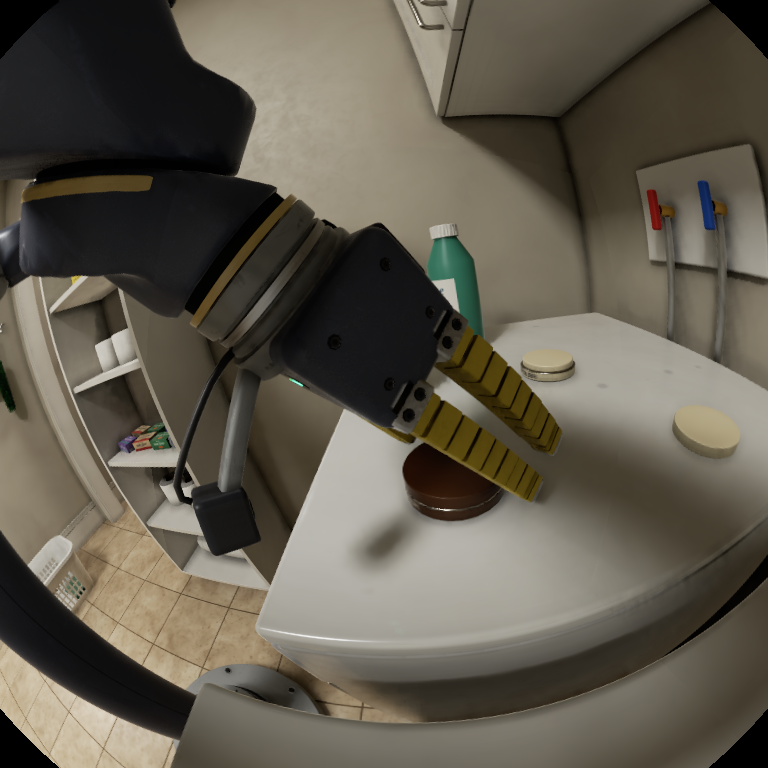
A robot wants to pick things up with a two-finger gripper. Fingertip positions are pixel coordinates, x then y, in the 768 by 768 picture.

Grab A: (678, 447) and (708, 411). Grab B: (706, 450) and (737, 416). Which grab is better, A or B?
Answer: A

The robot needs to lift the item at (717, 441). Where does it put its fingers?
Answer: [[666, 418], [744, 448]]

